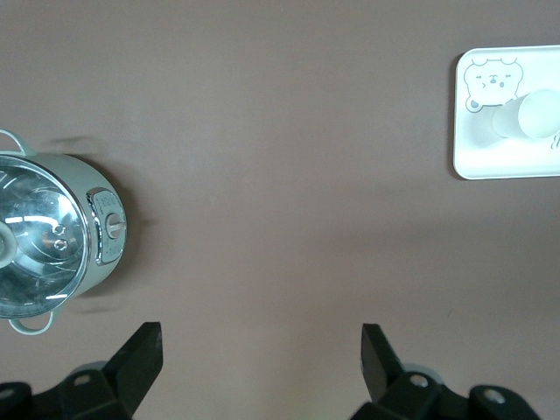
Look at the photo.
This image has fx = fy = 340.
1. Based on this photo, what's the distance between the cup at pixel (x=522, y=117) and the tray at pixel (x=490, y=162), in cm? Leave out the unit.
10.6
2. quick q: the point at (x=137, y=233) under 30 centimetres from the cam?
no
3. Estimate how far from the lens the cup at pixel (x=522, y=117) is. (Unit: cm) Leave out the unit.
51.3
4. Say the depth of the point at (x=16, y=399). (Unit: cm) Leave out the unit.
9.5
5. farther from camera: the point at (x=514, y=123) or the point at (x=241, y=344)?
point at (x=241, y=344)
6. From the camera, how far is the tray at pixel (x=490, y=162), in cm? Leave out the unit.
60.3
7. How far from the point at (x=463, y=360) is the point at (x=520, y=29), in cm? Leave out the unit.
61.3
